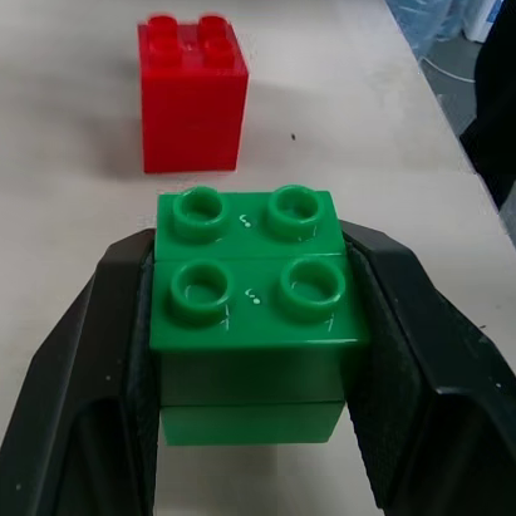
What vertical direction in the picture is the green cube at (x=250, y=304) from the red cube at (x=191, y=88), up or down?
down
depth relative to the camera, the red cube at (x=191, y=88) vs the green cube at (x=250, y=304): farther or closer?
farther
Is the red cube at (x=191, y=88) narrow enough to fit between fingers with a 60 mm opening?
yes
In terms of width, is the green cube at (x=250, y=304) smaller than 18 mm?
no
